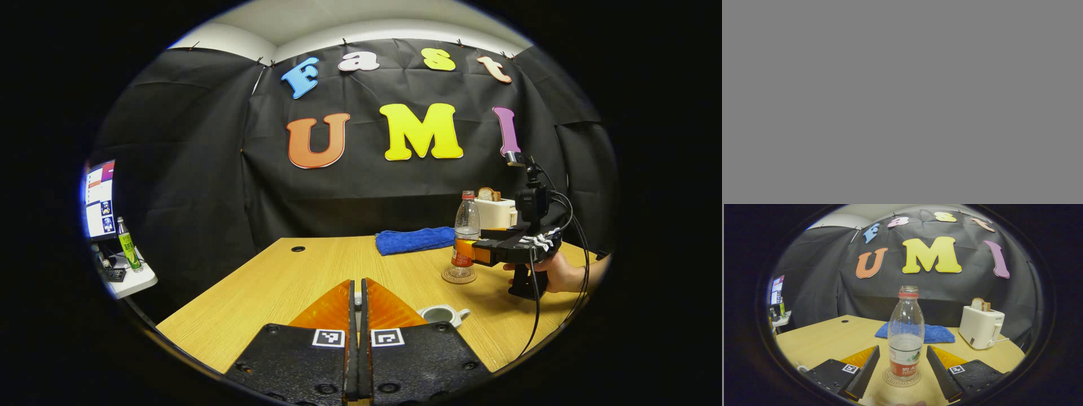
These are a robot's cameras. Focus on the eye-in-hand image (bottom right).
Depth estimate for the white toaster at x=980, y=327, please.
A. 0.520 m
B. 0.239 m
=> B. 0.239 m
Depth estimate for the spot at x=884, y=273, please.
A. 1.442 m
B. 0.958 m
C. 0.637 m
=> C. 0.637 m
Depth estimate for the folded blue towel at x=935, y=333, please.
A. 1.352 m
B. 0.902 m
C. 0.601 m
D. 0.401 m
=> D. 0.401 m
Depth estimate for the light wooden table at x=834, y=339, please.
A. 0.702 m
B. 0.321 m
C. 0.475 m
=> B. 0.321 m
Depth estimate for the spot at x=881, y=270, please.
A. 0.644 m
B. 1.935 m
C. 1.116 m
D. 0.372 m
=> A. 0.644 m
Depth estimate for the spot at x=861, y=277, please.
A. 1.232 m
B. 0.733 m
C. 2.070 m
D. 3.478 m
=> B. 0.733 m
